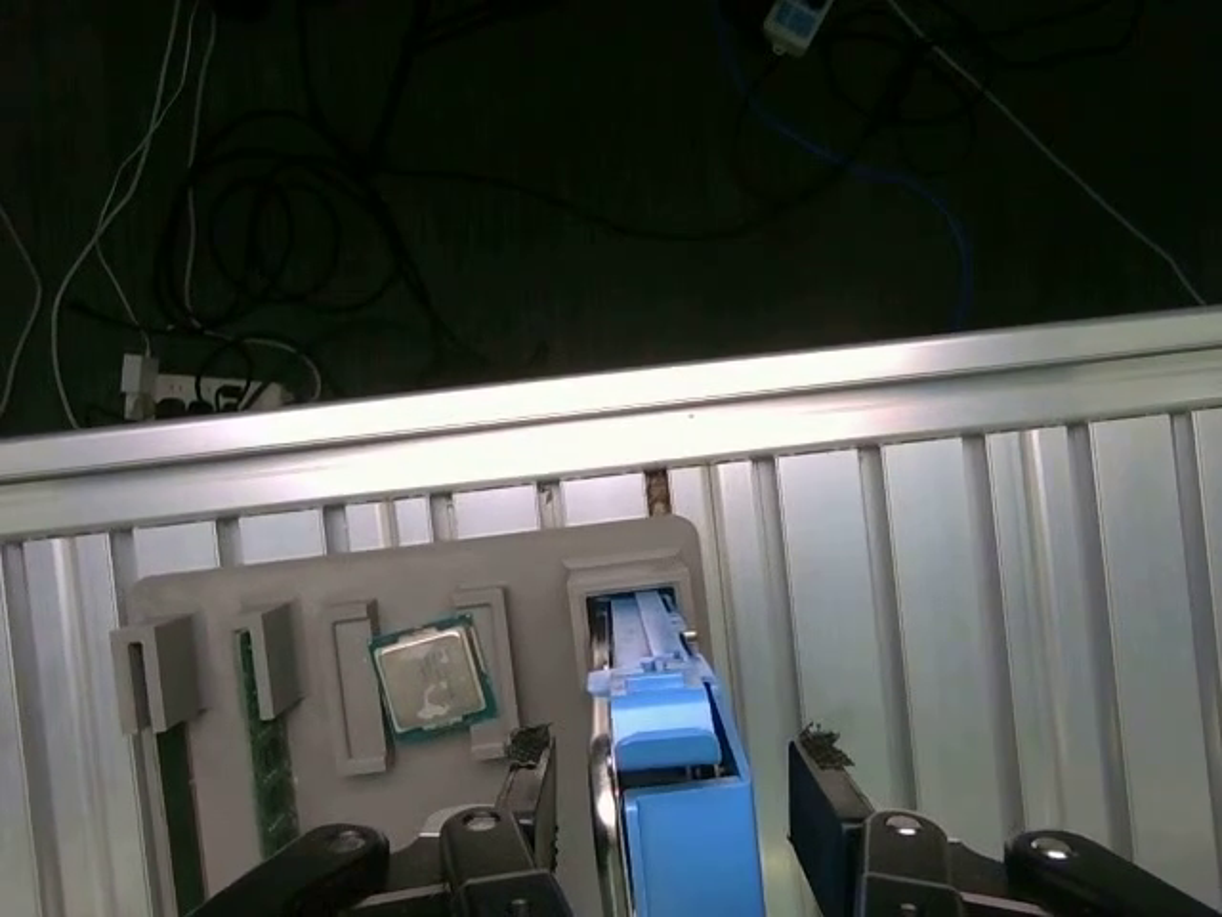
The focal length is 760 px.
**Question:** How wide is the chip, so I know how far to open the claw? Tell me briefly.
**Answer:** The chip has a width of 37 mm.

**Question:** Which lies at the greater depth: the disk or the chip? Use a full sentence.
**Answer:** Checking the disk against the chip, the farther from the camera turns out to be the chip.

